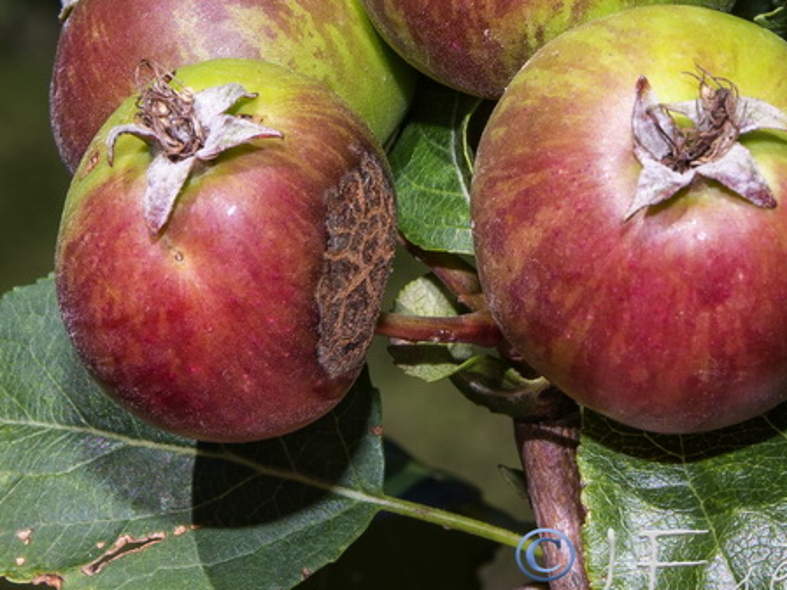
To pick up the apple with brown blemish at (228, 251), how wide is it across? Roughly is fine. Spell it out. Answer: Forty-four millimetres.
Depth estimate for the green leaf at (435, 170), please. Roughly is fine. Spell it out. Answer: Three hundred twelve millimetres.
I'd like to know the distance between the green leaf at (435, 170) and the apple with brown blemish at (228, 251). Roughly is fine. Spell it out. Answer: Fifty-nine millimetres.
